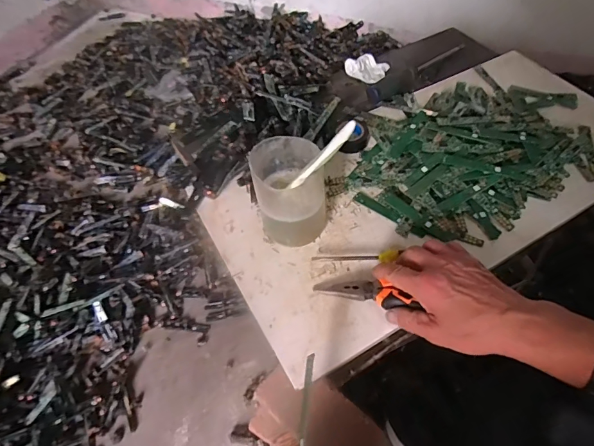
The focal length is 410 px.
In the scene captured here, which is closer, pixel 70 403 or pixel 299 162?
pixel 299 162

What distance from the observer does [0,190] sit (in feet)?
3.56

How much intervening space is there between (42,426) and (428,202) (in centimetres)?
75.7

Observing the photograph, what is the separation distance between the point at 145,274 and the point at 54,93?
2.424ft

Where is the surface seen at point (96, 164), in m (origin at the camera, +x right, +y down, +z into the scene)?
(-0.525, -0.155, 1.150)

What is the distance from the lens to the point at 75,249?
995 mm

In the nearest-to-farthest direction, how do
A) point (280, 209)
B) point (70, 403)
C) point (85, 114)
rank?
point (280, 209) < point (70, 403) < point (85, 114)

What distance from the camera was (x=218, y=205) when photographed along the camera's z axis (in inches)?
20.05

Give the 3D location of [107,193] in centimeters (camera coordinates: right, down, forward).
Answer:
(-47.6, -7.5, 110.3)

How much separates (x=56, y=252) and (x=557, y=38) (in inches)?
55.47

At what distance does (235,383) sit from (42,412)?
337 mm

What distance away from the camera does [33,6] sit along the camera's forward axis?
1.38 meters

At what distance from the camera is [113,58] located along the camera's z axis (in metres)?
1.38

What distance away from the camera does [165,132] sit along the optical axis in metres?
1.21

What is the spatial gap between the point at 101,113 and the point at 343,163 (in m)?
0.98

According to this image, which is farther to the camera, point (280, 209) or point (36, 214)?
point (36, 214)

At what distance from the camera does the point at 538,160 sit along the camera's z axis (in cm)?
49.4

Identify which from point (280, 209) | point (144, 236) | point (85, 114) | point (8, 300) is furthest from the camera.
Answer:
point (85, 114)

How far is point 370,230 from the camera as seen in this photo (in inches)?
18.79

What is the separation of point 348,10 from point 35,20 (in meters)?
0.99

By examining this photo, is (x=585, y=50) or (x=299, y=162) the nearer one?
(x=299, y=162)

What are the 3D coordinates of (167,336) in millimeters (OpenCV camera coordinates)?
(-262, 232, 876)

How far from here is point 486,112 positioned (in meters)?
0.54
